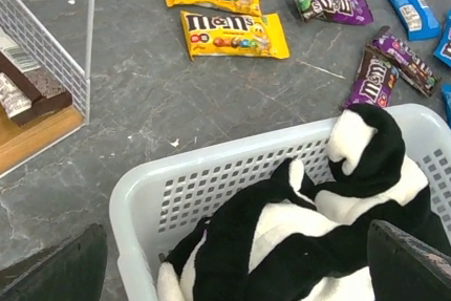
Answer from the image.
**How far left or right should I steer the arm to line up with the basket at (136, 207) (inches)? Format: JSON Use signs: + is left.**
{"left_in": 2.9}

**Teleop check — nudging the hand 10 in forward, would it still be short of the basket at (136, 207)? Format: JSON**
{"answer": false}

